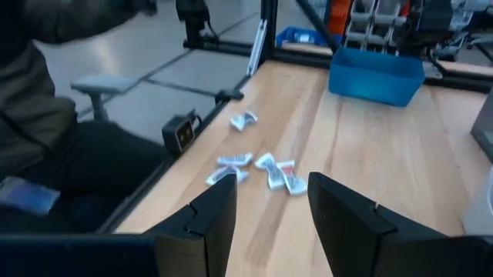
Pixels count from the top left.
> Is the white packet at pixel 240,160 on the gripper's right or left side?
left
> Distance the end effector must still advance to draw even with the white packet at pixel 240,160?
26.0 cm
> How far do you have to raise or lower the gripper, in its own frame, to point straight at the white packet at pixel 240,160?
11.4 cm down
